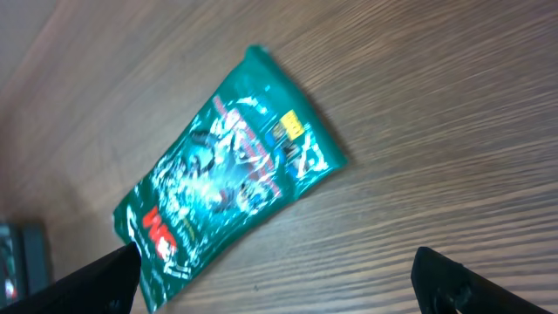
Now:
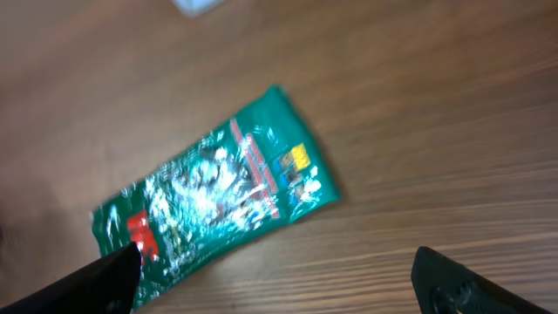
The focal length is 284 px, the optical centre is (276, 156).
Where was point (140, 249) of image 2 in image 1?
[159, 243]
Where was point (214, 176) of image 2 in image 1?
[211, 161]
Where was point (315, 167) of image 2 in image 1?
[310, 133]
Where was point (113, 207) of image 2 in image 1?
[128, 206]
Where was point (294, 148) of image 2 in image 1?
[284, 116]
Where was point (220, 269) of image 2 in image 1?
[237, 254]
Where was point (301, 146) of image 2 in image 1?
[291, 112]
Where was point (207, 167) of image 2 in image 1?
[202, 152]
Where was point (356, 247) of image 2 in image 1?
[371, 215]
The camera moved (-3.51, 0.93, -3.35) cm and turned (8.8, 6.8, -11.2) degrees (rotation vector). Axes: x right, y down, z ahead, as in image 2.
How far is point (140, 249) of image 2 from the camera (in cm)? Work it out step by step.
In image 1: (159, 243)
Lens distortion: small
Corrected for the turn = (159, 243) rotated by (-8.8, -6.8, 11.2) degrees = (88, 269)
Shift in x = 88 - 140 = -52 px
Pixels from centre = 88 - 276 = -188 px
Depth = (focal length * move right - pixels from centre * move ahead) / shift = (284 * (-3.51) - (-188) * (-3.35)) / (-52) = (-996.84 - 629.8) / (-52) = -1626.64 / (-52) = 31.3 cm
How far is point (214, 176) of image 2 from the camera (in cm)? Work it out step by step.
In image 1: (211, 161)
Lens distortion: small
Corrected for the turn = (211, 161) rotated by (-8.8, -6.8, 11.2) degrees = (169, 189)
Shift in x = 169 - 214 = -45 px
Pixels from centre = 169 - 276 = -107 px
Depth = (focal length * move right - pixels from centre * move ahead) / shift = (284 * (-3.51) - (-107) * (-3.35)) / (-45) = (-996.84 - 358.45) / (-45) = -1355.29 / (-45) = 30.1 cm
